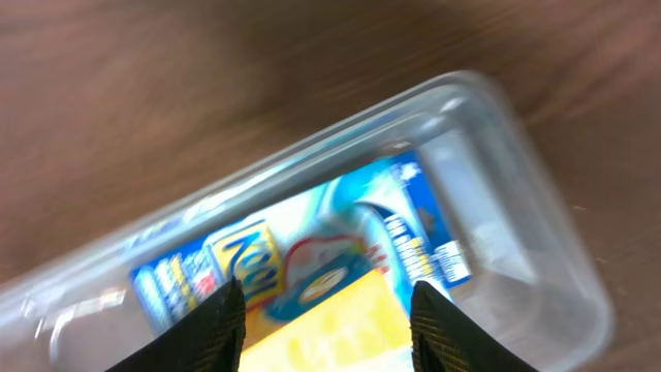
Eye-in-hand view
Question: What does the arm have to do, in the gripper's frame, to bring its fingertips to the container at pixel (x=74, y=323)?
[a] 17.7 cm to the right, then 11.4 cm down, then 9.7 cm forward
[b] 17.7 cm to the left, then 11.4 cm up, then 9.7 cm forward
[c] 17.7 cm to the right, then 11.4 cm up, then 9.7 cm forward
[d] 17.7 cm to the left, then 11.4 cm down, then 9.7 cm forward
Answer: d

